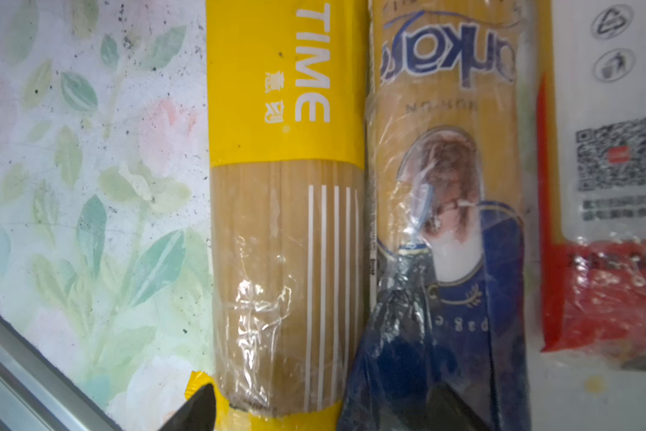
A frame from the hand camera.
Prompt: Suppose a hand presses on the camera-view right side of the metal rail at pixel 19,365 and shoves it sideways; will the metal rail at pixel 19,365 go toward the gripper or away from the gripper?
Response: Away from the gripper

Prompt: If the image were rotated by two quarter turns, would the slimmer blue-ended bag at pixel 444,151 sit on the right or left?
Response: Left

